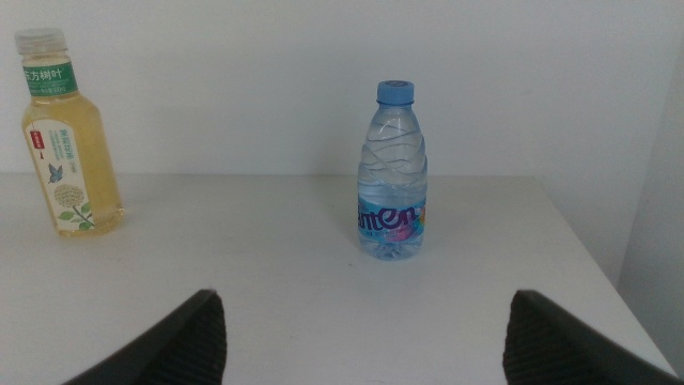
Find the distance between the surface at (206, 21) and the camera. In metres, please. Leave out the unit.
0.571
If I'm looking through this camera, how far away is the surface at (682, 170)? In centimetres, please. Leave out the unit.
55.9
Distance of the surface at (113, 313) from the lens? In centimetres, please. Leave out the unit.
39.5
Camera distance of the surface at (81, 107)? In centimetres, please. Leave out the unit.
47.2
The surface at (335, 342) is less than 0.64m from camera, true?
yes
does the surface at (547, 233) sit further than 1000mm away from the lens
no
